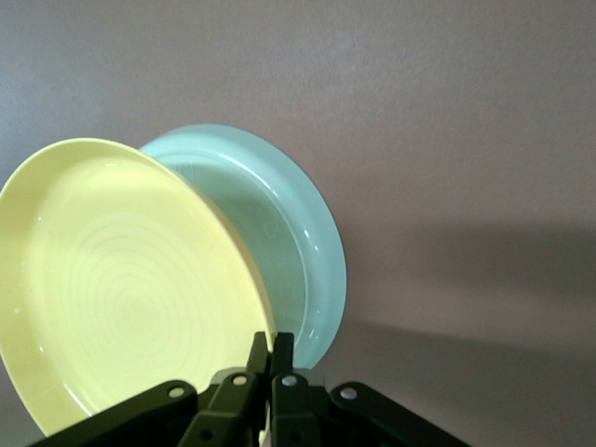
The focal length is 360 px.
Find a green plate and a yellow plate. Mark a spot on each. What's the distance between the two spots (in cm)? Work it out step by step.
Green plate: at (279, 234), depth ≈ 20.6 cm
Yellow plate: at (112, 290), depth ≈ 18.9 cm
Offset in the image plane ≈ 9.2 cm
Depth offset = 20.6 - 18.9 = 1.7 cm
Total distance = √(offset in the image plane² + depth offset²) = √(9.2² + 1.7²) = 9.4 cm
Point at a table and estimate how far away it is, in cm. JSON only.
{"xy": [465, 112], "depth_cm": 17.0}
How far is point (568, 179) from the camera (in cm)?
16.0
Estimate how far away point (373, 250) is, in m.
0.198
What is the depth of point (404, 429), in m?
0.094
